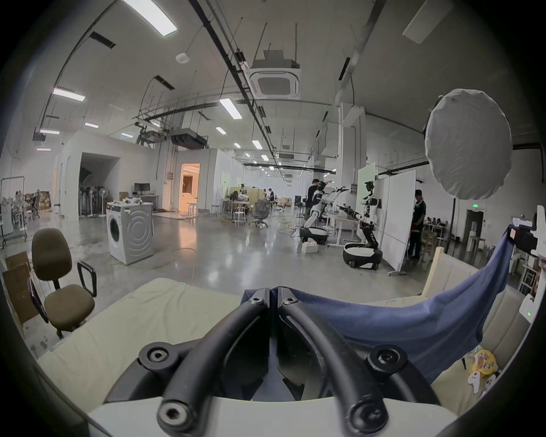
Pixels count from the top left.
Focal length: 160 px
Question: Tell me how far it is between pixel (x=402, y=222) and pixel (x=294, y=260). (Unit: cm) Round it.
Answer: 208

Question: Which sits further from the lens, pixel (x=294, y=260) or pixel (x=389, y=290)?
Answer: pixel (x=294, y=260)

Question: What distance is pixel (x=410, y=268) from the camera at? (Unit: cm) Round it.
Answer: 236

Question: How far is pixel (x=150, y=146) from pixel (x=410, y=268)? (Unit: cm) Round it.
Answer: 1011

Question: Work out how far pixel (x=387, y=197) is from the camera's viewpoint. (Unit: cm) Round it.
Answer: 295

